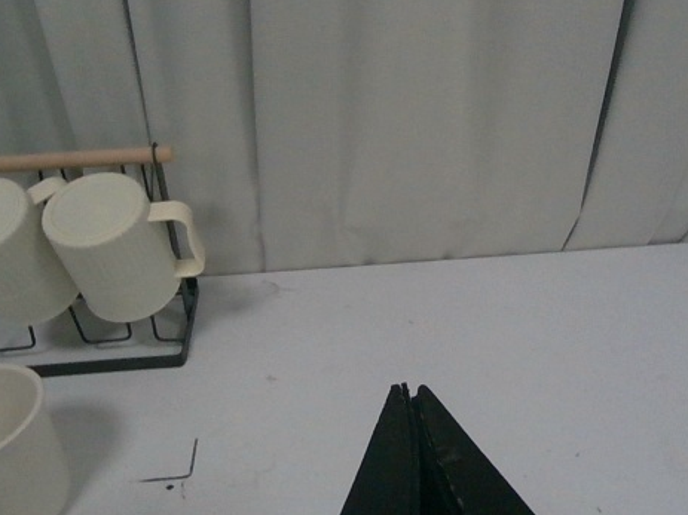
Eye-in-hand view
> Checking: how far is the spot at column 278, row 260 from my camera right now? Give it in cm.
Estimated at 64.4 cm.
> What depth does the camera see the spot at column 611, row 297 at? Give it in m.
Estimated at 0.600 m.
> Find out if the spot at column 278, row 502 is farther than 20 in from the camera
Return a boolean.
false
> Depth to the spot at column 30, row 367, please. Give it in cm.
It's about 50.4 cm away.
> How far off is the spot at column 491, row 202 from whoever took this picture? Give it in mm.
621 mm or so.
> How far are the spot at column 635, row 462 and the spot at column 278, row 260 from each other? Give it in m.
Just about 0.385 m.
